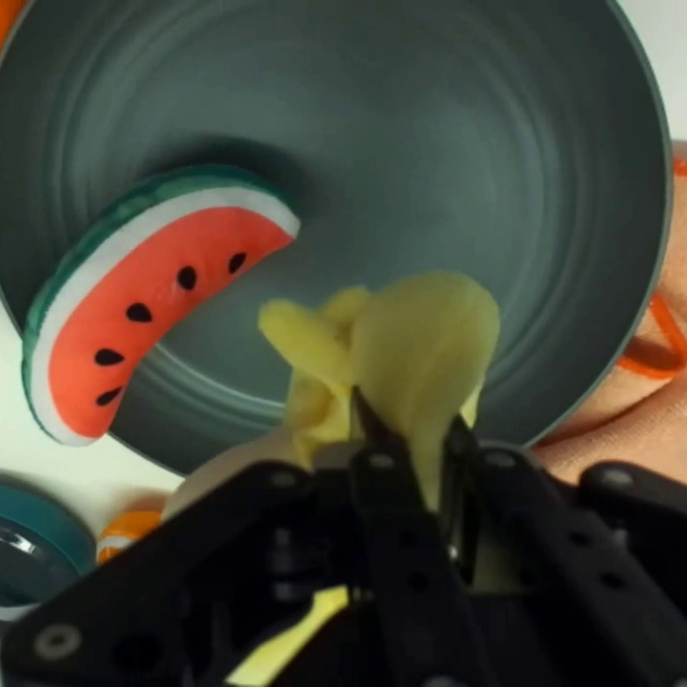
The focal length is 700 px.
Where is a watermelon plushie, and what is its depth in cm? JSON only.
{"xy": [204, 220], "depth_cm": 24.8}
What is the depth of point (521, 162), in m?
0.26
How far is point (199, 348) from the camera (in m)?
0.33
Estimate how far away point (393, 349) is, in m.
0.16
